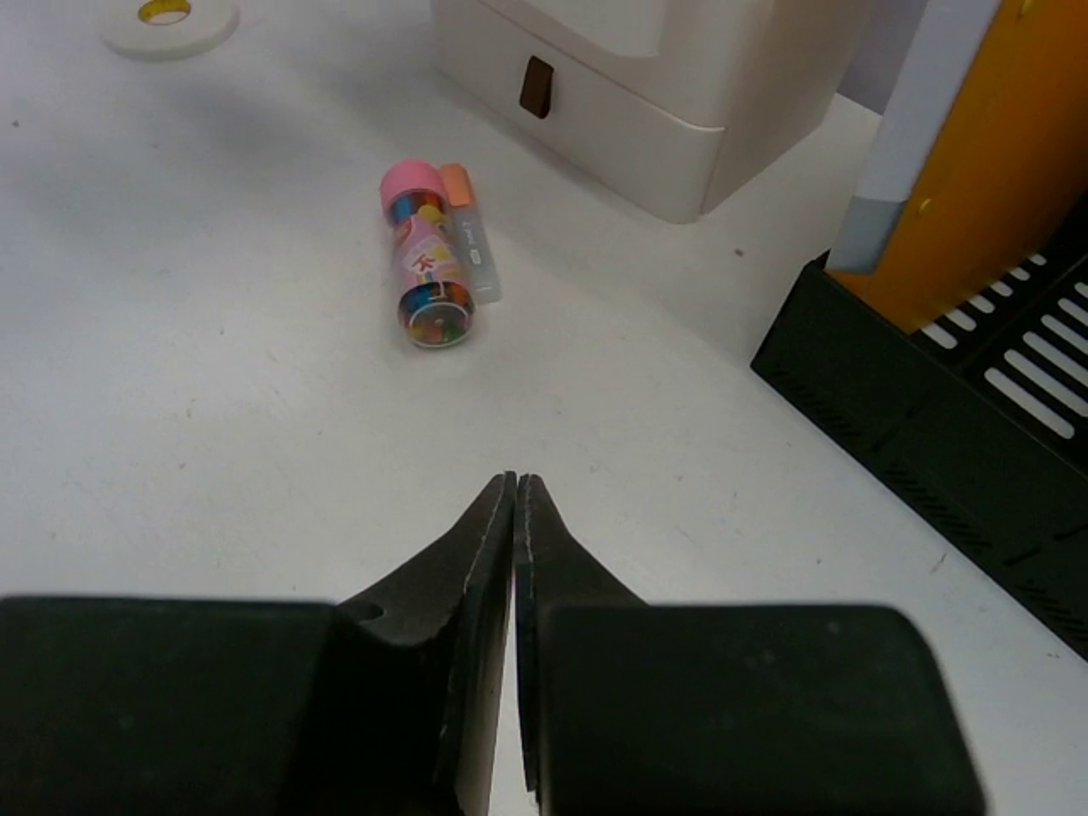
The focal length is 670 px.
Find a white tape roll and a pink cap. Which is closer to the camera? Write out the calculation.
White tape roll: pixel (160, 29), depth ≈ 53.9 cm
Pink cap: pixel (410, 177), depth ≈ 41.4 cm
Compare the depths: 41.4 < 53.9
Closer to the camera: pink cap
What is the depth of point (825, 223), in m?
0.47
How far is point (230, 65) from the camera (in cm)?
53.1
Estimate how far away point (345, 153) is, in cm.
48.4
